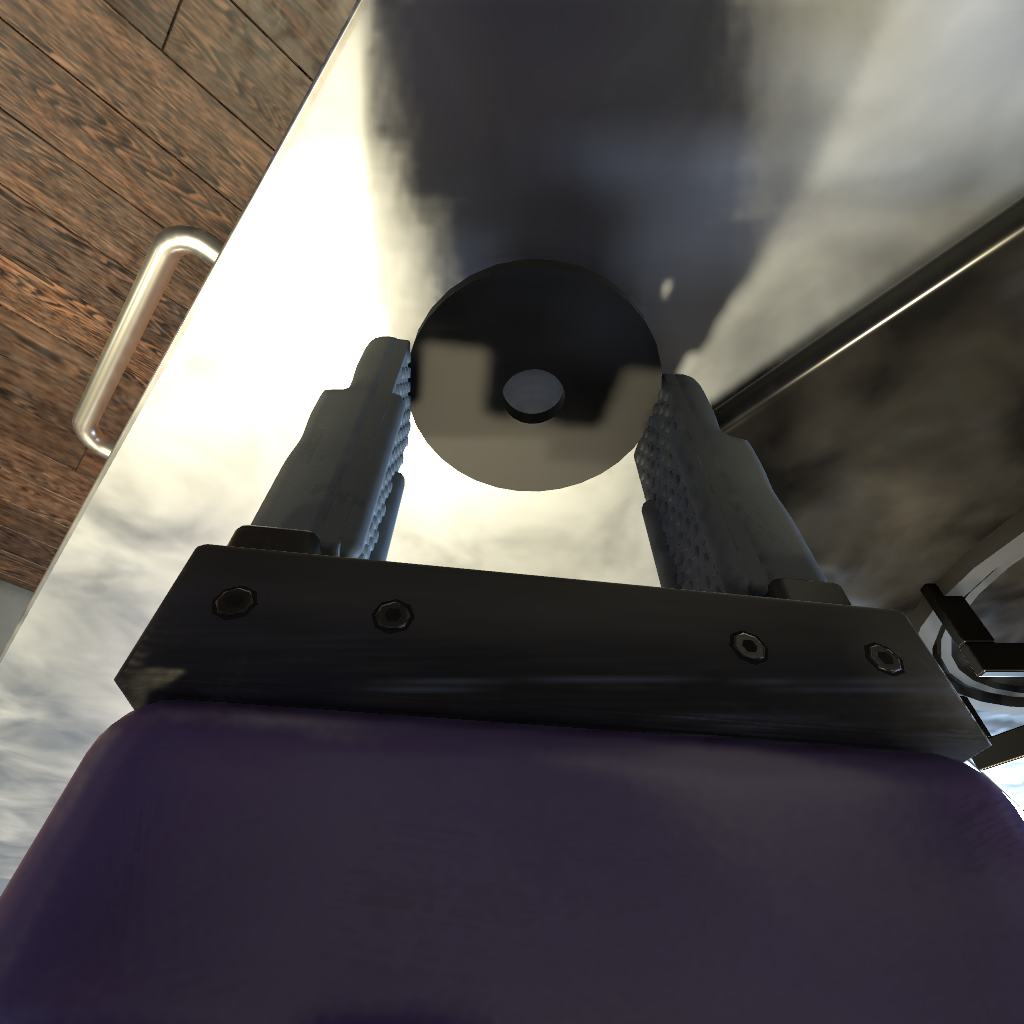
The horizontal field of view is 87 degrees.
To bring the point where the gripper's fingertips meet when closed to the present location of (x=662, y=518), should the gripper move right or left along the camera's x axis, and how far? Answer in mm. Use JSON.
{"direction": "right", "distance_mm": 32}

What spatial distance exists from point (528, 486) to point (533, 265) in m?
0.07

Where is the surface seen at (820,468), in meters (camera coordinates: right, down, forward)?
(0.103, -0.015, 0.179)

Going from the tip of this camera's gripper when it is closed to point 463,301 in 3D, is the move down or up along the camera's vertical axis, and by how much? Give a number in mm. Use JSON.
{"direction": "up", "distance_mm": 19}

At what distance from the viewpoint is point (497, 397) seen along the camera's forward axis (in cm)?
14.4

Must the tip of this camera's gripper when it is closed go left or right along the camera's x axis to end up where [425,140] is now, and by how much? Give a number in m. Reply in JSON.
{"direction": "left", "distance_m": 0.026}

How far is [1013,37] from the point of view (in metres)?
0.11

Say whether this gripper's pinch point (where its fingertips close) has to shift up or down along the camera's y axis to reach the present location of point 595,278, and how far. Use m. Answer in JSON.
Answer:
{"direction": "up", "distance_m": 0.023}

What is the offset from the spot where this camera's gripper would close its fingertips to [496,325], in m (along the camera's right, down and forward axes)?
(-0.009, -0.014, -0.020)

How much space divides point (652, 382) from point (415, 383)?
0.205 feet

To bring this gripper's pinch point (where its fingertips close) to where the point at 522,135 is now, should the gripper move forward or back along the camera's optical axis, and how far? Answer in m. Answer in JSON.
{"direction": "back", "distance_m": 0.024}

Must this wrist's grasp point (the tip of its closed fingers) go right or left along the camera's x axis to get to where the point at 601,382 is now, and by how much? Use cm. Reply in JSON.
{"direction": "right", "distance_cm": 1.8}

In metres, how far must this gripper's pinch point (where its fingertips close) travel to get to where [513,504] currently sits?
0.07

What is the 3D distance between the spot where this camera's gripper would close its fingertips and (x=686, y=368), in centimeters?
5.4

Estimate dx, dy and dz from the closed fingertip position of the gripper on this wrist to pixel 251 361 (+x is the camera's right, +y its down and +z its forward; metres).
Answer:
(-0.087, -0.016, 0.017)

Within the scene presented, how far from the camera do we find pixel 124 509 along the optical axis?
0.21 meters

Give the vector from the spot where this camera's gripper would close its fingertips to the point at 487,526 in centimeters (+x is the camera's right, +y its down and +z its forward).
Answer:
(-1.5, 3.7, 6.8)

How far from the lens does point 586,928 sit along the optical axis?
1.65 inches

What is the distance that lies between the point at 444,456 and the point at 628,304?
66 millimetres

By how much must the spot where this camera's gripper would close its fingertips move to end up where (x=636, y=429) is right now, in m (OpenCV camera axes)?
(0.030, 0.008, 0.001)
